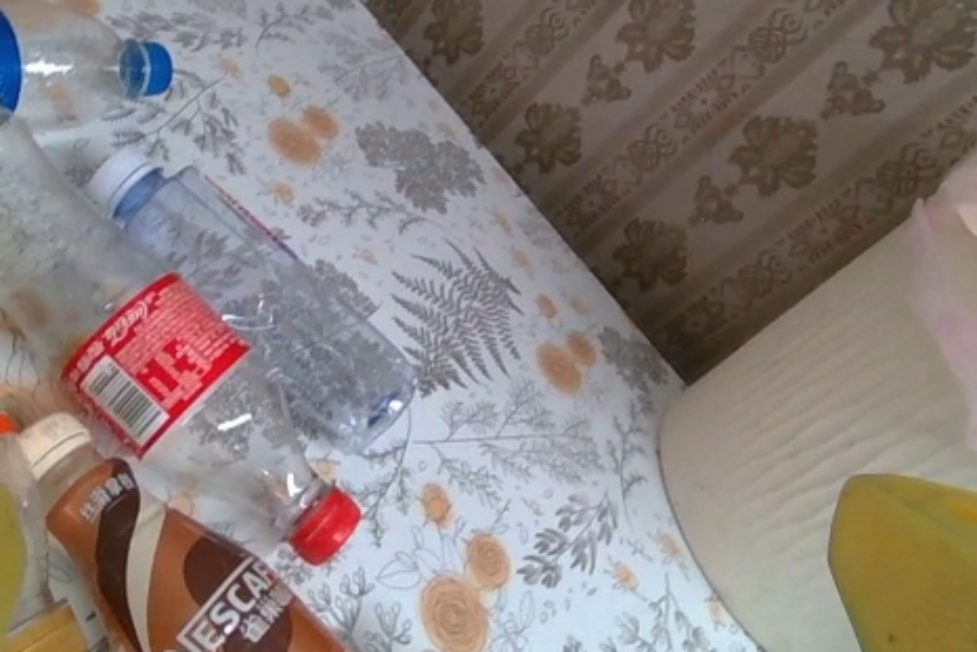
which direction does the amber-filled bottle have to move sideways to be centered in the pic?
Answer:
right
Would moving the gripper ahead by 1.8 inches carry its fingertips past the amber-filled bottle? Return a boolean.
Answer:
false
